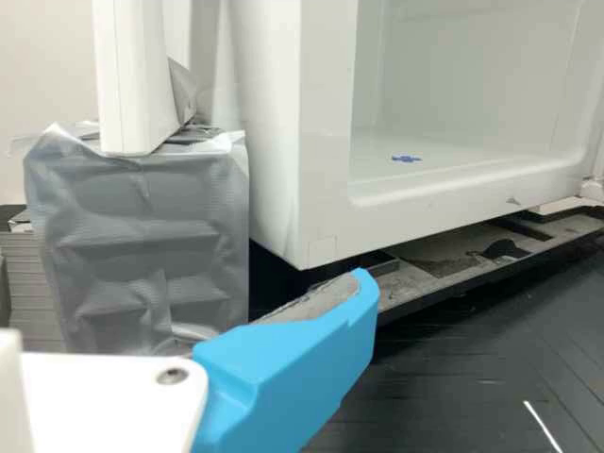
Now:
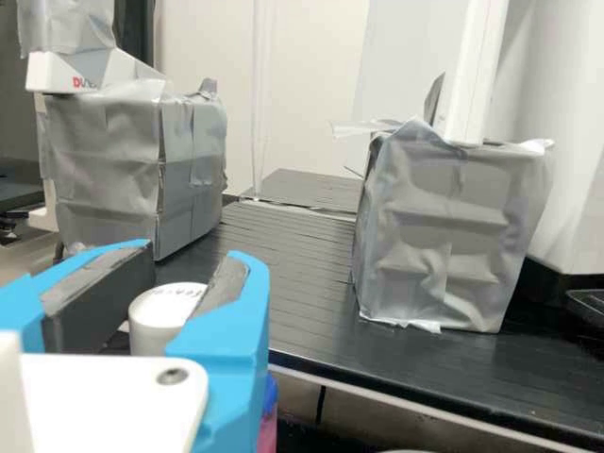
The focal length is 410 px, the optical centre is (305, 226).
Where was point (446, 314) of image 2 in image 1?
[186, 345]
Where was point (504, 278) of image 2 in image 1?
[235, 292]
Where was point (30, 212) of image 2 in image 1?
out of view
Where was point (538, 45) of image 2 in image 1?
[234, 16]
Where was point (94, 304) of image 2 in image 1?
on the gripper
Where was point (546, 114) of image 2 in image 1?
[255, 97]
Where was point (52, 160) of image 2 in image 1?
out of view
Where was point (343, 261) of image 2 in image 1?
hidden
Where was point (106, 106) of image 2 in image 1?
out of view
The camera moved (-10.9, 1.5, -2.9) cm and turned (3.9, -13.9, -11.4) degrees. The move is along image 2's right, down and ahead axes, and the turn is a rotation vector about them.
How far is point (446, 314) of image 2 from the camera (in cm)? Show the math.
Same point in image 1: (186, 345)
Lens distortion: small
Without the rotation = (186, 345) rotated by (-3.9, 13.9, 11.4) degrees = (264, 354)
Parallax in x = 264 − 446 = -182 px
Pixels from centre = 264 − 305 = -41 px
Depth = (focal length × move right − pixels from centre × move ahead) ÷ parallax = (410 × (-10.9) − (-41) × (-2.9)) ÷ (-182) = (-4469 − 118.9) ÷ (-182) = -4587.9 ÷ (-182) = 25.2 cm
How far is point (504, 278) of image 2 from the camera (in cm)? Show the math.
Same point in image 1: (235, 292)
Lens distortion: small
Without the rotation = (235, 292) rotated by (-3.9, 13.9, 11.4) degrees = (320, 314)
Parallax in x = 320 − 504 = -184 px
Pixels from centre = 320 − 305 = 15 px
Depth = (focal length × move right − pixels from centre × move ahead) ÷ parallax = (410 × (-10.9) − 15 × (-2.9)) ÷ (-184) = (-4469 − (-43.5)) ÷ (-184) = -4425.5 ÷ (-184) = 24.1 cm
